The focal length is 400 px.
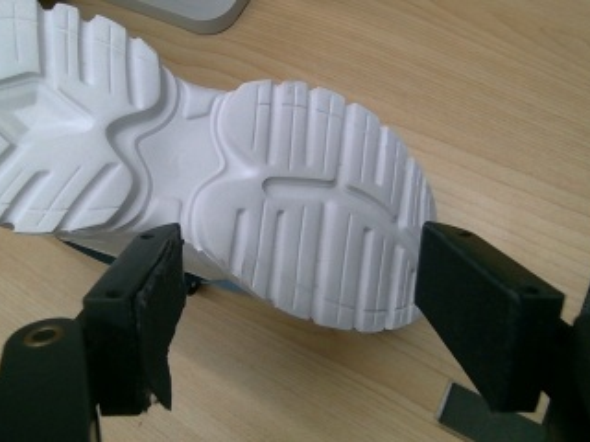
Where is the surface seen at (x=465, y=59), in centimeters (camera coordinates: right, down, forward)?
(10.9, -10.4, 26.4)

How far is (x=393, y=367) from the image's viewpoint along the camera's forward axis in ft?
0.67

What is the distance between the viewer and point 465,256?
0.09m

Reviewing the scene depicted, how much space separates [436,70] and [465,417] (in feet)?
0.66

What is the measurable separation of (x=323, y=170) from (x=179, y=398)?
0.14m

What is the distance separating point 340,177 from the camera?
16.9cm

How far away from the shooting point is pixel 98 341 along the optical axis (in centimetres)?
6.6

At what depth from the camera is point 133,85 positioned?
144mm

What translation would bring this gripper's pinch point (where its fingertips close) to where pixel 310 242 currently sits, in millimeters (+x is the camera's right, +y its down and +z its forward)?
(5, 2, 43)

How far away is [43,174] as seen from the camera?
5.00 inches

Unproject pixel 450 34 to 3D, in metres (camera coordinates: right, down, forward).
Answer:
(0.102, -0.124, 0.271)

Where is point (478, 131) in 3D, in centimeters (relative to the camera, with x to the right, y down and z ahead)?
(10.9, -5.3, 24.7)

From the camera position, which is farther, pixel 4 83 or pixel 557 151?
pixel 557 151

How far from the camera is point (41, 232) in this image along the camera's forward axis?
0.12 m

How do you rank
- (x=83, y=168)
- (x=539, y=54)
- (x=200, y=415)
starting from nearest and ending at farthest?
(x=83, y=168)
(x=200, y=415)
(x=539, y=54)

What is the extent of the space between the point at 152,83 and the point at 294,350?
5.68 inches

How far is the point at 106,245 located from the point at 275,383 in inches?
4.27

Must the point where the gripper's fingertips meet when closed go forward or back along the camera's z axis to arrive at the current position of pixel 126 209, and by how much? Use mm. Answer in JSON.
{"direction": "forward", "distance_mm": 24}

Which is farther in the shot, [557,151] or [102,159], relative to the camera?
[557,151]

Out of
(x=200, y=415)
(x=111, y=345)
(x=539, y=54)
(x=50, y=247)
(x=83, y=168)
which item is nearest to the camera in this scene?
(x=111, y=345)

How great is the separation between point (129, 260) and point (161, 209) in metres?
0.07

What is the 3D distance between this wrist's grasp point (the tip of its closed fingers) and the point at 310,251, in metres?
0.04

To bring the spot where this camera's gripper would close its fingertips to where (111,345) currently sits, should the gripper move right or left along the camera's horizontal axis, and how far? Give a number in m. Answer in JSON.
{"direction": "left", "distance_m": 0.032}

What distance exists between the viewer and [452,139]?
0.807 feet

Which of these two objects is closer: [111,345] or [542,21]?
[111,345]

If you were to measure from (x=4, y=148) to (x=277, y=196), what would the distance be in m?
0.10

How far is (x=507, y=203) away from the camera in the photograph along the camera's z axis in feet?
0.76
